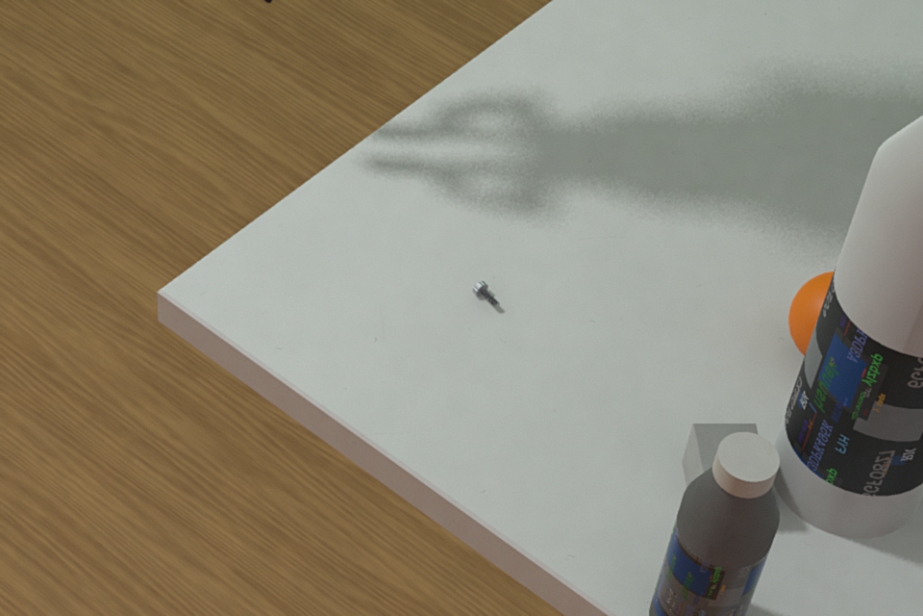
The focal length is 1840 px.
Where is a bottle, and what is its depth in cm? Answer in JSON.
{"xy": [721, 533], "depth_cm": 89.3}
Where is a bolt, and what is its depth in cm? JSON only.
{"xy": [484, 292], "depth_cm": 112.4}
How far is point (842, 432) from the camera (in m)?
0.975
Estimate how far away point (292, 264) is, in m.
1.134
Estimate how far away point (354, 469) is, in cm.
194.5
